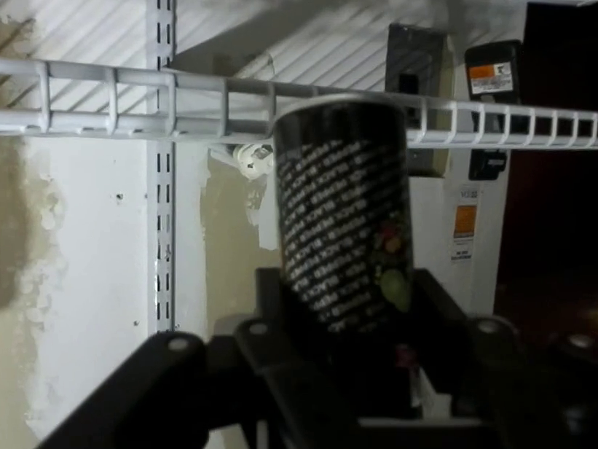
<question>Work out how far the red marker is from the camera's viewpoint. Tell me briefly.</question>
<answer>I can't answer that: there isn't a red marker in the photo.</answer>
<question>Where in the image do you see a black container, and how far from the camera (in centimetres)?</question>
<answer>(x=343, y=202), 14.5cm</answer>
